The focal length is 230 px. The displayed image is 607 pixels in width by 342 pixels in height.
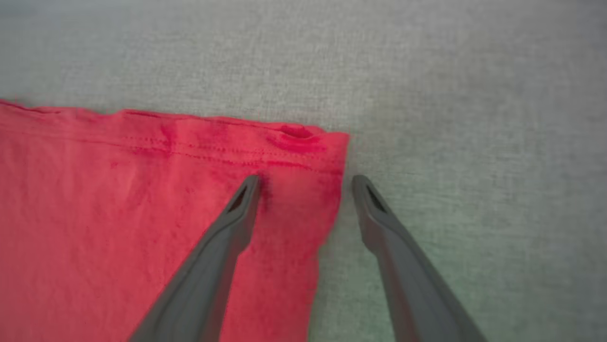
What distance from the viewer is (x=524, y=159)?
0.10 m

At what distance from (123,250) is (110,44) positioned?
0.464 feet

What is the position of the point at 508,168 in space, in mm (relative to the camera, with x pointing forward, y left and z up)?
(104, -95, 0)

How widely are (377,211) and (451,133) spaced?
61mm

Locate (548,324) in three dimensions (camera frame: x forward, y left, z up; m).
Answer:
(0.093, -0.107, -0.068)

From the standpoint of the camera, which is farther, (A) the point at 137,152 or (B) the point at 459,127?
(A) the point at 137,152

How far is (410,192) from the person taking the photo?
109 mm

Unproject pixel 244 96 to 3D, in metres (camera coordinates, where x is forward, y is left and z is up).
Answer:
(0.132, 0.033, 0.041)

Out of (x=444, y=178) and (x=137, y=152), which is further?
(x=137, y=152)

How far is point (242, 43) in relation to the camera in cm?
13.9

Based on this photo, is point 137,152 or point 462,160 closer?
point 462,160

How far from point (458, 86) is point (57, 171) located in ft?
0.78

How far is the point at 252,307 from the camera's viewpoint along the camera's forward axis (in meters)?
0.11

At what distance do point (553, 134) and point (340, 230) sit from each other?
0.362 feet

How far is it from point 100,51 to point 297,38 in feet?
0.47

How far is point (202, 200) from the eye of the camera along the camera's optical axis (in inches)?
4.76

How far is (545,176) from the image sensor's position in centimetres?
10.1

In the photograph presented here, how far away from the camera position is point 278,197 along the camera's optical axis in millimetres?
116

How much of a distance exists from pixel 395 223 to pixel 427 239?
0.04m

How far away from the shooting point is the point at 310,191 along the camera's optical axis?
11.5 cm

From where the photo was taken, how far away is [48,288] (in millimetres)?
129
